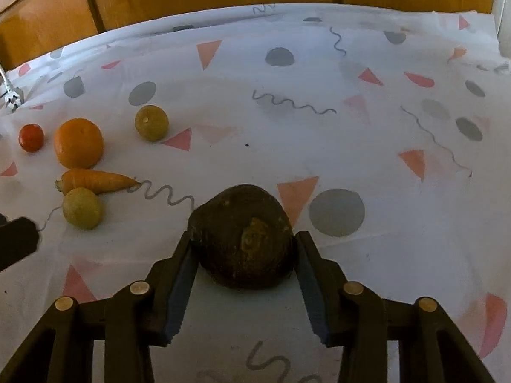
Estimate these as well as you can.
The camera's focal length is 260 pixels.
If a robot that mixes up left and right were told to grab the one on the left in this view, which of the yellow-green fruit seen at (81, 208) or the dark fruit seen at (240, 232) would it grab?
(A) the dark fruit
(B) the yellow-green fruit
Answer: A
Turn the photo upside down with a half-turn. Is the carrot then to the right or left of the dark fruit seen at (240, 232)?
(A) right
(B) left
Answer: A
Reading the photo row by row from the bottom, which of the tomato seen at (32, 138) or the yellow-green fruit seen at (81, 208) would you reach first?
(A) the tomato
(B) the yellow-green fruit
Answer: B
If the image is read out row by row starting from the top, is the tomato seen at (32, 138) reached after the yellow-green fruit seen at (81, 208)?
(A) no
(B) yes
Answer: A
